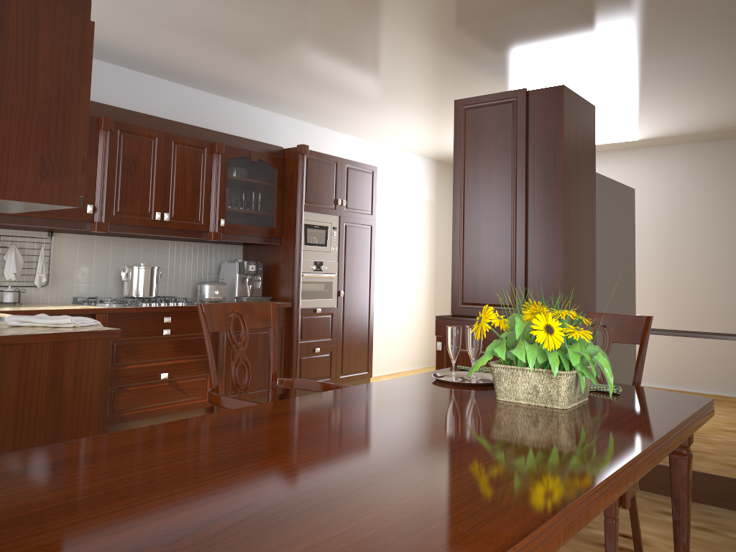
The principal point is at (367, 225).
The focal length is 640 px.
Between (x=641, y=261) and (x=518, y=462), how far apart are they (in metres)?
6.17

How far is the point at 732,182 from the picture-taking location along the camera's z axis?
6.13 m

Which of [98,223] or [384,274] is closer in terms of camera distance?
[98,223]

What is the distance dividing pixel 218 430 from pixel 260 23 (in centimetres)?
291

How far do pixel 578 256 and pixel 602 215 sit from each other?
0.54 metres

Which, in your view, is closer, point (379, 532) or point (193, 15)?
point (379, 532)

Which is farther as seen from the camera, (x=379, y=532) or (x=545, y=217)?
(x=545, y=217)

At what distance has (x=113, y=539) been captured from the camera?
2.19 ft

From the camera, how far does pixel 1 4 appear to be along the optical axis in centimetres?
211

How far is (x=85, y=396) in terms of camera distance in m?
2.28

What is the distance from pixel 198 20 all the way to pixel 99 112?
33.5 inches

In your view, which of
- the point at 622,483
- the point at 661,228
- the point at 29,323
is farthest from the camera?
the point at 661,228

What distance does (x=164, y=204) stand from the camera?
13.6 ft

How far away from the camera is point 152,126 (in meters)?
4.11

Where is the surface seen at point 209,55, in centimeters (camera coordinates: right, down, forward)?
(-104, -111, 416)

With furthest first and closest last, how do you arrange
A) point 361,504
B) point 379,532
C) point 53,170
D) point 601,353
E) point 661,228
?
point 661,228 → point 53,170 → point 601,353 → point 361,504 → point 379,532

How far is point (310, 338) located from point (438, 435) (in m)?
3.97

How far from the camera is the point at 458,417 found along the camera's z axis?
50.9 inches

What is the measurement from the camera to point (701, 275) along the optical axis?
6233mm

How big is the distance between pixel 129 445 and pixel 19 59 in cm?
165

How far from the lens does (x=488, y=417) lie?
1.30 meters

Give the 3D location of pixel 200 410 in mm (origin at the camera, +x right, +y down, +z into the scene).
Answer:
(-1111, 1228, 4206)

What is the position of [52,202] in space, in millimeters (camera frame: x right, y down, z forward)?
(-1104, -80, 2221)
